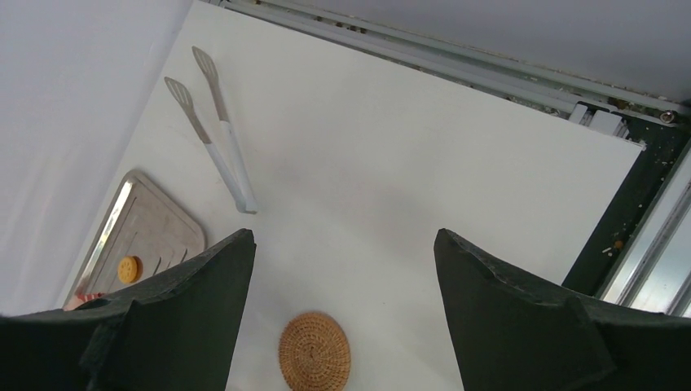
[request] How much distance separates the camera from the point at [79, 71] (mm)? Leave out the unit.
[reply] 557
[request] how far past the point at [477, 48] is the point at [271, 21], depth-wise
Use mm. Leave out the unit.
[reply] 138
[request] In this photo, does the point at [195, 88] lie less than 1000 mm from the point the shot was taken from?
[reply] Yes.
[request] What depth does the camera see the point at [252, 106] at (mm)? Leave out the unit.
[reply] 521
[request] How far are the point at [477, 48] and the point at [195, 88] from each other (mm)? Leave out the unit.
[reply] 447
[request] Would you say the point at [606, 352] or the point at [98, 74] is farther from the camera?
[reply] point at [98, 74]
[request] Distance of the point at [606, 352] relative to the point at [79, 71] (mm)? Leave out the unit.
[reply] 726
